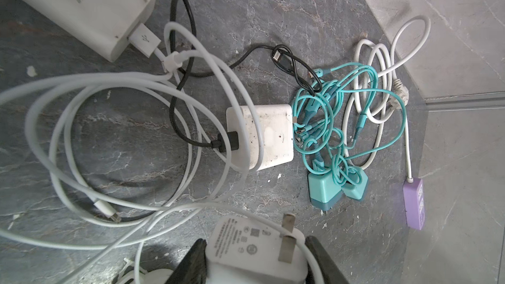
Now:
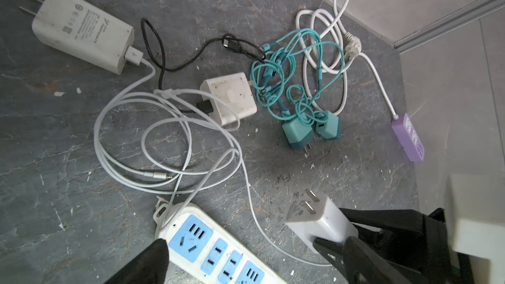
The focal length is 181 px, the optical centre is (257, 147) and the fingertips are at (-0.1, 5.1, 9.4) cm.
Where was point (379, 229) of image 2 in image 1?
out of view
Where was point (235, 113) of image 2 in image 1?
[267, 160]
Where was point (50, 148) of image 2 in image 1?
out of view
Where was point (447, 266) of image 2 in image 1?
out of view
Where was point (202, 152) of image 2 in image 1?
[206, 197]
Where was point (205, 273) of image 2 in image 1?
out of view
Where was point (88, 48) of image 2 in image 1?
[66, 9]
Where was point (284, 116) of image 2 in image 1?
[317, 168]
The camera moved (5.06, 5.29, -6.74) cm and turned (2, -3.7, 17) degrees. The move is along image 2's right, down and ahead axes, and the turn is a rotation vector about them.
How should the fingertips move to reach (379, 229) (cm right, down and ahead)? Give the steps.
Match in image 1: out of view, so can't triangulate
Estimated depth ≈ 20.2 cm
Right of the camera ≈ 13.7 cm
Down from the camera ≈ 8.7 cm
Offset = (right, down, depth) − fingertips = (13.7, 8.7, 20.2) − (-0.1, 5.1, 9.4) = (13.8, 3.6, 10.8) cm
Between the fingers? no
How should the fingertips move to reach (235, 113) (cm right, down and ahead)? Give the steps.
Match in image 1: (267, 160)
Lens distortion: small
With the camera's turn undone = (267, 160) rotated by (-2, 3.7, -17) degrees = (283, 161)
Disparity in x = 283 − 235 = 48 px
Pixels from centre = 283 − 257 = 26 px
Depth = (focal length × move right − pixels from centre × move ahead) / disparity = (181 × 5.06 − 26 × (-6.74)) / 48 = (915.86 − (-175.24)) / 48 = 1091.1 / 48 = 22.7 cm
Right of the camera ≈ -2.7 cm
Down from the camera ≈ -4.0 cm
Offset = (right, down, depth) − fingertips = (-2.7, -4.0, 22.7) − (-0.1, 5.1, 9.4) = (-2.6, -9.1, 13.3) cm
Between the fingers? no
